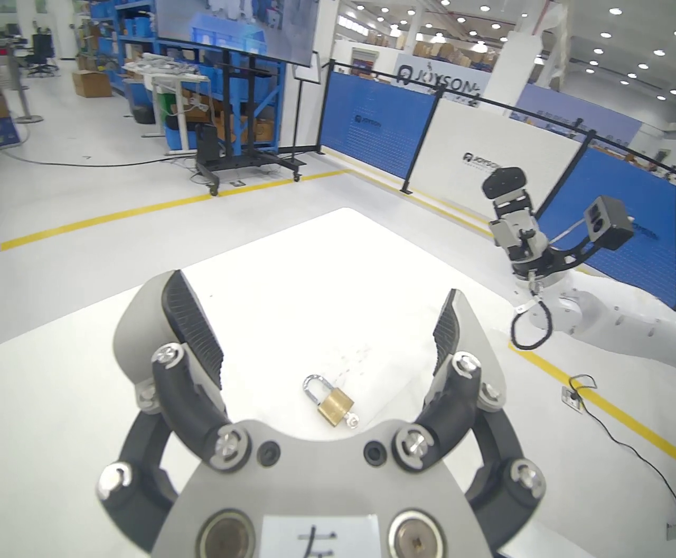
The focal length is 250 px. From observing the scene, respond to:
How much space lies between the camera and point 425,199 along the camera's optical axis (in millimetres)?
2936

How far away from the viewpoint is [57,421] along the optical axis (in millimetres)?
263

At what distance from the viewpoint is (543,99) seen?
4422 millimetres

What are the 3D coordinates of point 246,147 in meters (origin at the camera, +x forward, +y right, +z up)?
(2.521, -0.832, 1.325)

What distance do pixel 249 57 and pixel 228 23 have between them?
335 mm

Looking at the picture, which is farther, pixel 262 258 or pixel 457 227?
pixel 457 227

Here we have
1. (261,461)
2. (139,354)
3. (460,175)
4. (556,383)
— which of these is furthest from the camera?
(460,175)

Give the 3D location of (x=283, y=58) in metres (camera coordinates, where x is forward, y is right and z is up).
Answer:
(1.940, -0.368, 1.754)

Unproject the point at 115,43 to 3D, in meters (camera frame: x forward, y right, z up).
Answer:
(3.051, -2.906, 3.191)

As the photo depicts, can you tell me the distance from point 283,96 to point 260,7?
0.99 meters

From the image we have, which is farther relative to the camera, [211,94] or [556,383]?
[211,94]

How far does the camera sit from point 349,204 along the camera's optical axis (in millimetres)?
2439

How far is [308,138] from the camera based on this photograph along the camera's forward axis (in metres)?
3.09

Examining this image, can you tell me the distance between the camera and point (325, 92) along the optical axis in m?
2.86

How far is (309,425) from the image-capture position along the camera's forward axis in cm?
33.4

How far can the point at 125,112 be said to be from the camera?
314.2cm

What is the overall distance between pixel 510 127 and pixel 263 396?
2.99 m

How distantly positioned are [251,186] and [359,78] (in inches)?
67.32

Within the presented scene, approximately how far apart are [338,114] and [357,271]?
3004 mm

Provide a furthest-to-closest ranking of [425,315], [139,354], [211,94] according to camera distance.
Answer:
[211,94]
[425,315]
[139,354]

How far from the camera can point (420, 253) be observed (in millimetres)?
740

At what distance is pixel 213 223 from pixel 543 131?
2.84 meters
